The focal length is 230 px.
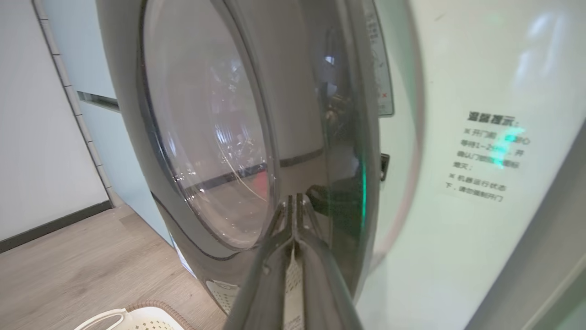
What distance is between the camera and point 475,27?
0.330 ft

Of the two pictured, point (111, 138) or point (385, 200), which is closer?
point (385, 200)

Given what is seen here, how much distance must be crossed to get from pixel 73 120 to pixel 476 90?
1.184 metres

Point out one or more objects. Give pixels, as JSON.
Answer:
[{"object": "washing machine door", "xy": [348, 137]}]

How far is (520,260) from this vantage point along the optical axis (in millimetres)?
122

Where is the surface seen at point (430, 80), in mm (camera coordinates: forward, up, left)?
(122, 46, -76)

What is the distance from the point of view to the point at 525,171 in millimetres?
107

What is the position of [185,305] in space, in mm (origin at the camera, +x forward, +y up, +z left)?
(575, -373, 281)

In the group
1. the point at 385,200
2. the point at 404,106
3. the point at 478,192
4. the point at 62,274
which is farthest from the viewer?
the point at 62,274

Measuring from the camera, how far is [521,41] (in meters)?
0.092

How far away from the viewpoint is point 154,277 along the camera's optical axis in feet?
2.138

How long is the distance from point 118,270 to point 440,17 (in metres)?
0.944

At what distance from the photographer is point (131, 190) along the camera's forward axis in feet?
2.363

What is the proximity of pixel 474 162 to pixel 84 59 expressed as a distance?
2.654 ft

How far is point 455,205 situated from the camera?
0.132m

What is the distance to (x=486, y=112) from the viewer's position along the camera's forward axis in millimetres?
109

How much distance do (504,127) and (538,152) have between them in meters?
0.019

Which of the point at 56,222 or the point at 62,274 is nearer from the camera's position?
the point at 62,274
